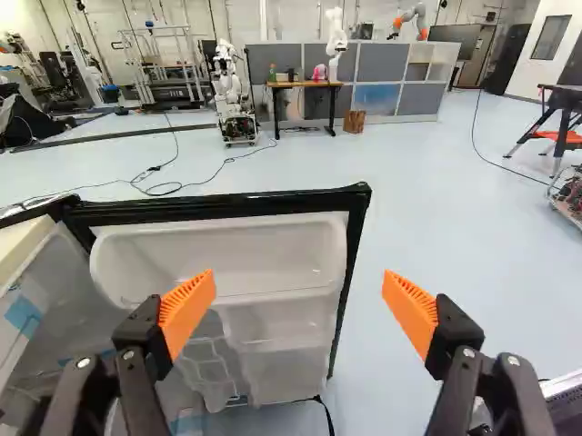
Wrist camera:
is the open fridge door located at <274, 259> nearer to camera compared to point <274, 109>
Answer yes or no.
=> yes
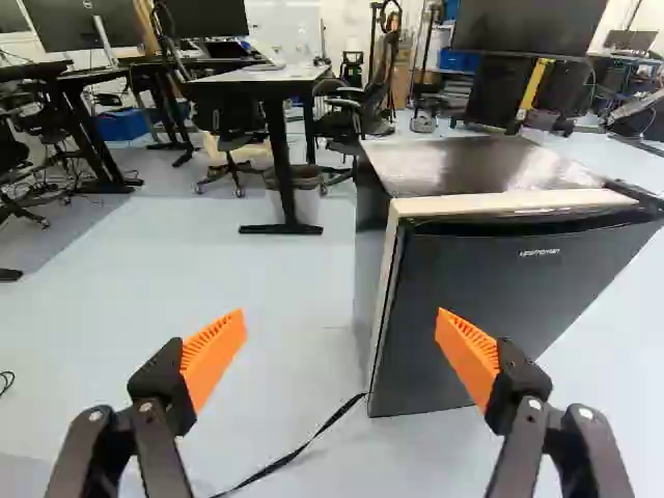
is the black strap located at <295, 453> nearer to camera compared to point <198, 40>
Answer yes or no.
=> yes
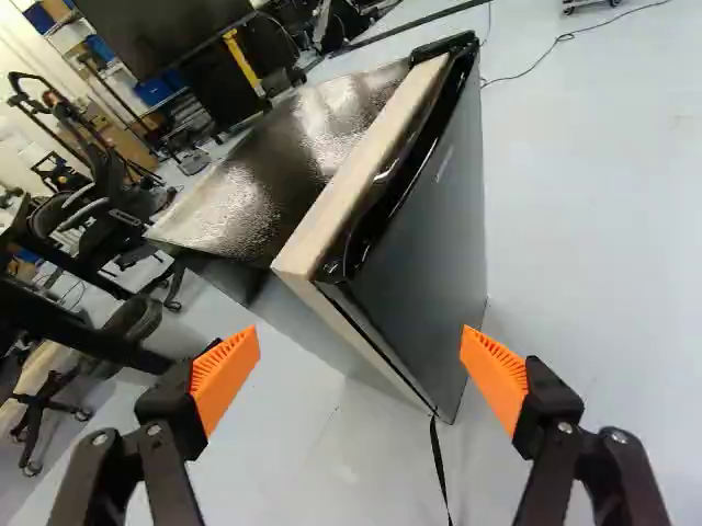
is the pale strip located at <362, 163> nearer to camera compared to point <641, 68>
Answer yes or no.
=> yes
